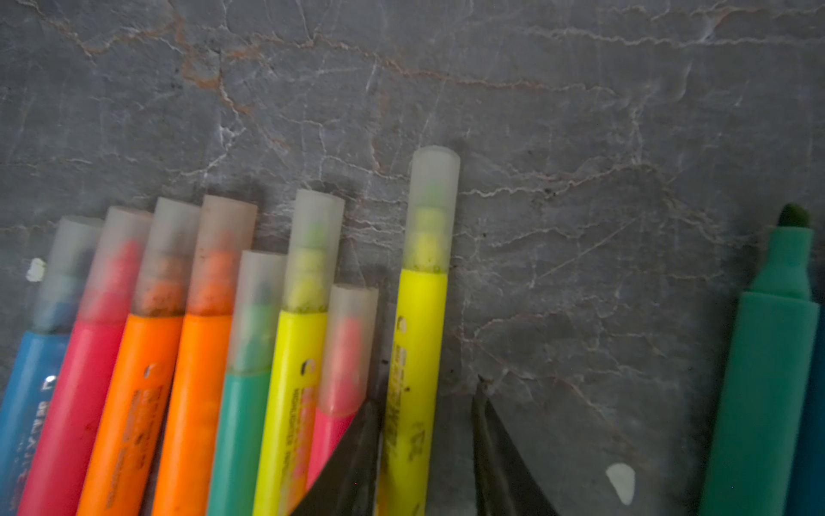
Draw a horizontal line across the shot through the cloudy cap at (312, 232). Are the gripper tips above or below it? below
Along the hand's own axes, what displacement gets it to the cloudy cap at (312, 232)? left by 3.3 centimetres, up by 5.1 centimetres and forward by 2.1 centimetres
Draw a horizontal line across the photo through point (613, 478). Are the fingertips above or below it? above
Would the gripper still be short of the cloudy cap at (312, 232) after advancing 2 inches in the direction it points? no
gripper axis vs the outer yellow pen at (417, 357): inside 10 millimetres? no
